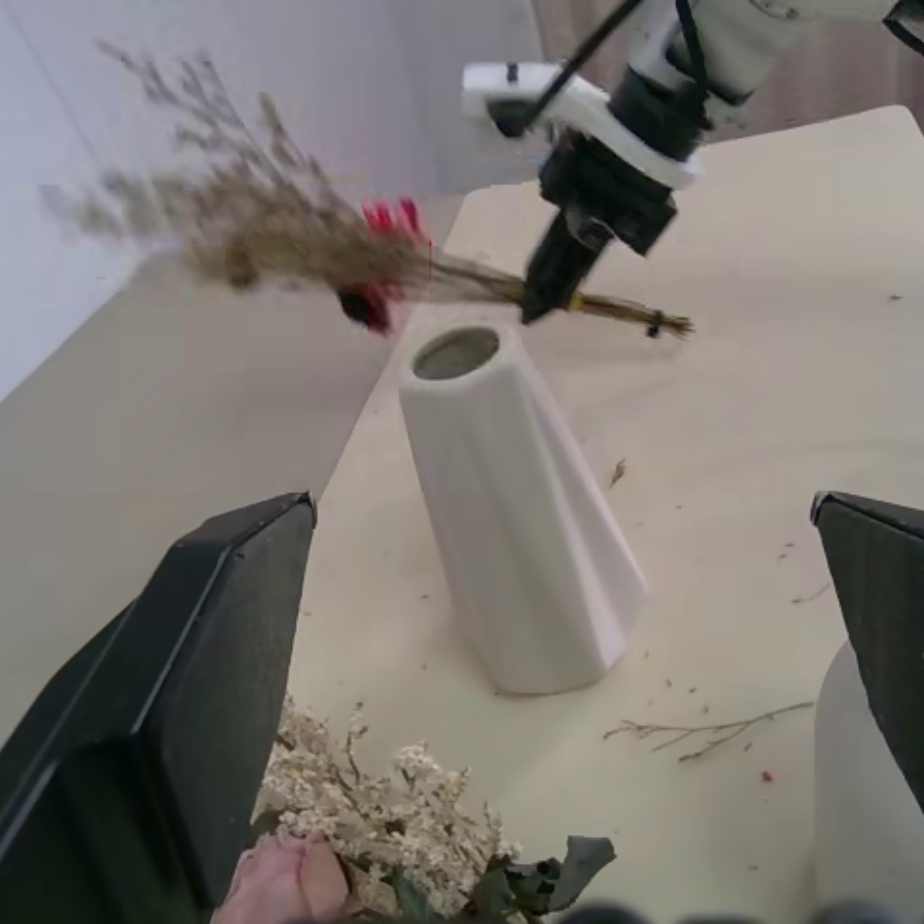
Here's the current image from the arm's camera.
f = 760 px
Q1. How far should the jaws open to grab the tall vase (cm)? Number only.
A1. 6.1

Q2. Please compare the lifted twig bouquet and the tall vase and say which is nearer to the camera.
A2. tall vase

